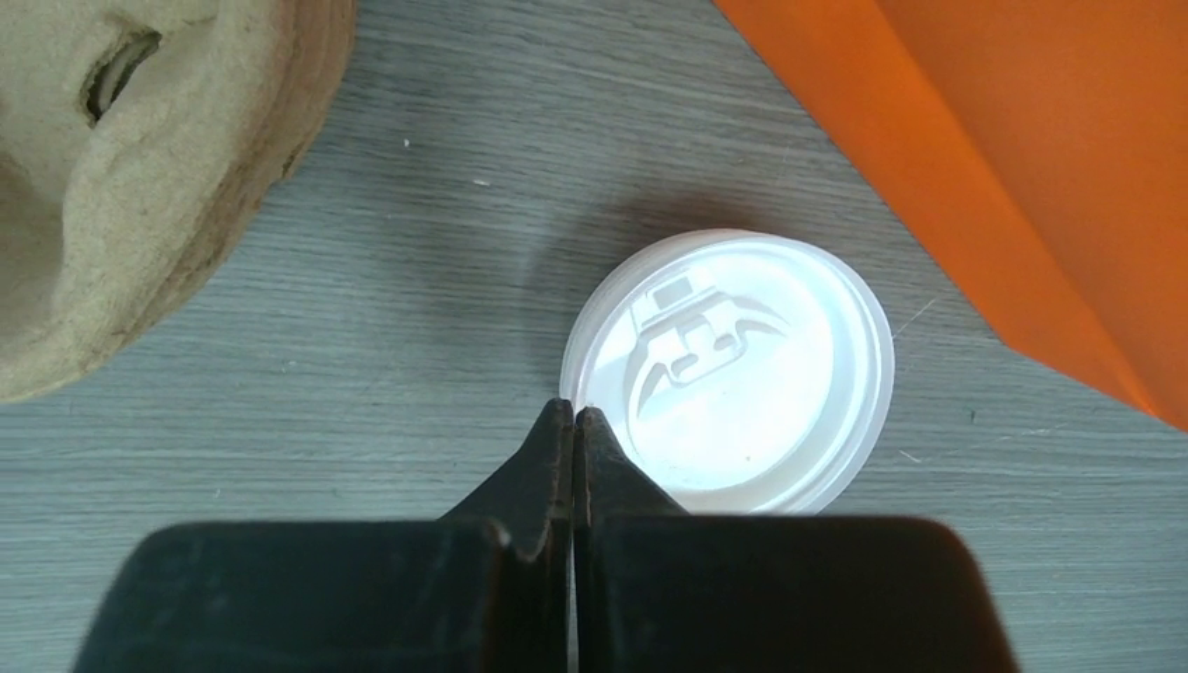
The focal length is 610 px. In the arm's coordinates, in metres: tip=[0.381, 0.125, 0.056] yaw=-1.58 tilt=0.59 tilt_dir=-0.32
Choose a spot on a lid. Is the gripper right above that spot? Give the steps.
Lid: pixel (731, 361)
Spot straight below the gripper: (549, 360)
Gap right in the picture ≈ 0.049 m
Gap up in the picture ≈ 0.004 m
Picture right, in the arm's axes = (cos(yaw), sin(yaw)) = (cos(-1.58), sin(-1.58)) = (-0.009, -1.000)
Picture up, in the arm's axes = (-sin(yaw), cos(yaw)) = (1.000, -0.009)
Move = gap right × picture right + gap up × picture up = 0.049 × (-0.009, -1.000) + 0.004 × (1.000, -0.009) = (0.004, -0.049) m
Target = tip + move = (0.381, 0.125) + (0.004, -0.049) = (0.385, 0.076) m
Length of the move = √(0.004² + (-0.049)²) = 0.049 m
Lined up (within 0.02 m)? 0.049 ≥ 0.02, so no
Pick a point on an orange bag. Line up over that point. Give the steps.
Orange bag: pixel (1000, 105)
Spot straight below the gripper: (549, 360)
Gap right in the picture ≈ 0.076 m
Gap up in the picture ≈ 0.072 m
Picture right, in the arm's axes = (cos(yaw), sin(yaw)) = (cos(-1.58), sin(-1.58)) = (-0.009, -1.000)
Picture up, in the arm's axes = (-sin(yaw), cos(yaw)) = (1.000, -0.009)
Move = gap right × picture right + gap up × picture up = 0.076 × (-0.009, -1.000) + 0.072 × (1.000, -0.009) = (0.071, -0.077) m
Target = tip + move = (0.381, 0.125) + (0.071, -0.077) = (0.452, 0.048) m
Length of the move = √(0.071² + (-0.077)²) = 0.105 m
Lined up to begin with (within 0.02 m)? 0.105 ≥ 0.02, so no
